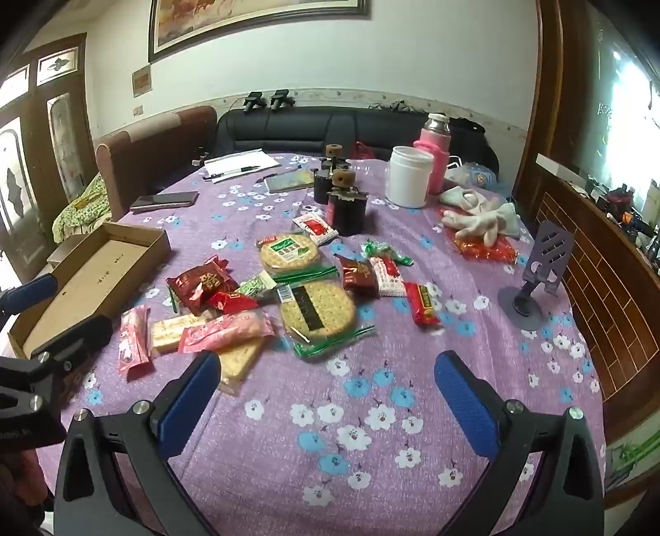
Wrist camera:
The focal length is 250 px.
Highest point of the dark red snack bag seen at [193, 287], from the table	2.7 centimeters
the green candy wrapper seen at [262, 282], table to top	1.9 centimeters
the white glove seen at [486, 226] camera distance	36.9 centimeters
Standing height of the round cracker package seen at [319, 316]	1.6 centimeters
